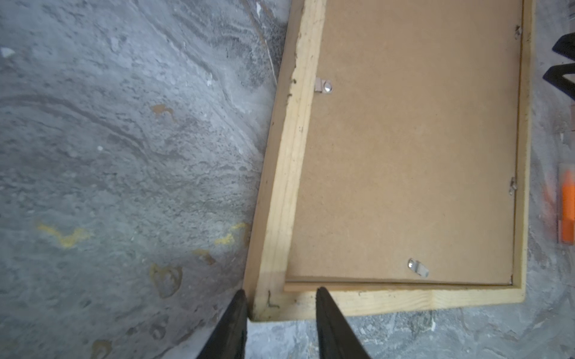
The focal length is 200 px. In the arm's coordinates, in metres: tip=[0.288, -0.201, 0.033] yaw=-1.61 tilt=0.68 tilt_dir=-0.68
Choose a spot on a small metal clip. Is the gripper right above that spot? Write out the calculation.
Small metal clip: at (414, 264)
Spot straight below the gripper: (277, 299)
Offset right in the picture ≈ 0.124 m
Offset up in the picture ≈ -0.004 m
Picture right, in the arm's axes = (cos(yaw), sin(yaw)) = (cos(-1.61), sin(-1.61)) = (-0.039, -0.999)
Picture up, in the arm's axes = (-sin(yaw), cos(yaw)) = (0.999, -0.039)
Move = offset right × picture right + offset up × picture up = 0.124 × (-0.039, -0.999) + (-0.004) × (0.999, -0.039) = (-0.009, -0.124) m
Goal = tip + move = (0.288, -0.201) + (-0.009, -0.124) = (0.279, -0.325) m
Length of the move = √((-0.009)² + (-0.124)²) = 0.124 m
Lined up (within 0.02 m)? 0.124 ≥ 0.02, so no
